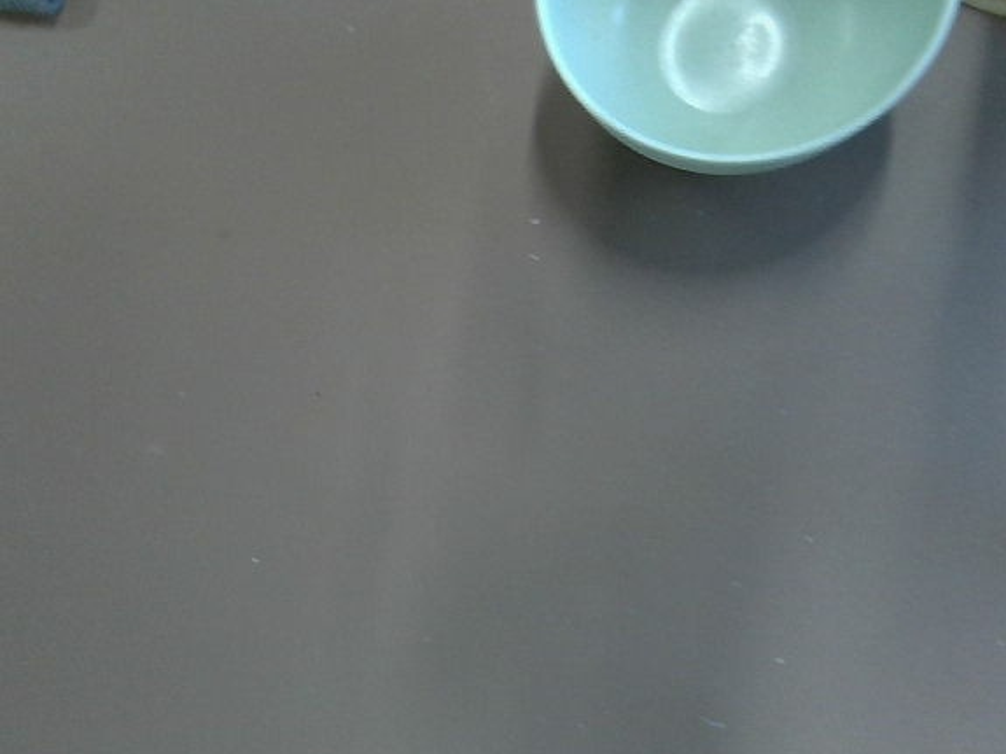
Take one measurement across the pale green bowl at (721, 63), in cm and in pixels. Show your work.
Actual size ≈ 11.7 cm
Opposite edges: (555, 65), (928, 65)
Apparent size = 928 − 555 = 373 px
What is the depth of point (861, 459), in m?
0.29
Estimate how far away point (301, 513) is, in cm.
31.8
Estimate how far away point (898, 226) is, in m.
0.30
